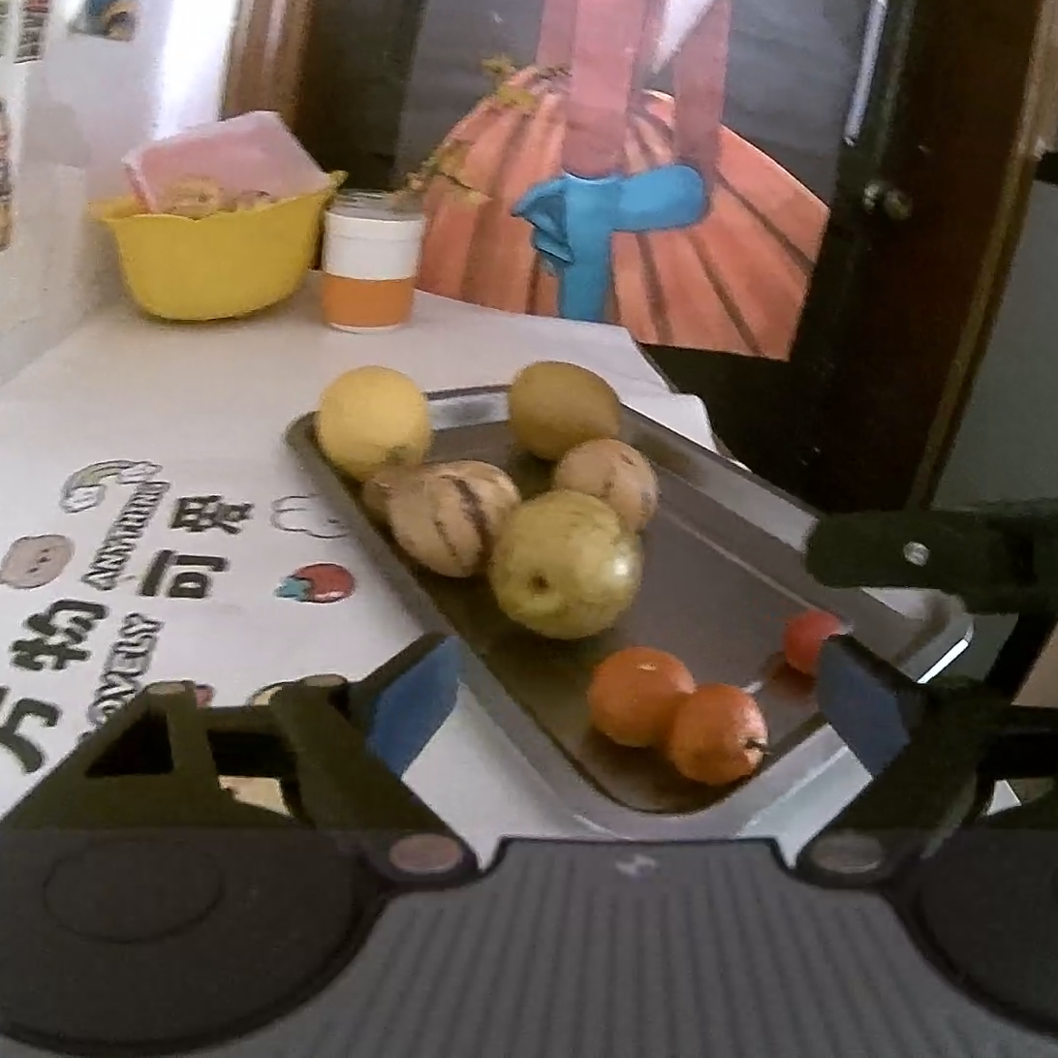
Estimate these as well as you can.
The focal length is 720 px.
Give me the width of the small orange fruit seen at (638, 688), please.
1.1 in
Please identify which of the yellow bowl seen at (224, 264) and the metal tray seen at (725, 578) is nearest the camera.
The metal tray
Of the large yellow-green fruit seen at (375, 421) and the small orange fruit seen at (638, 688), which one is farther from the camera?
The large yellow-green fruit
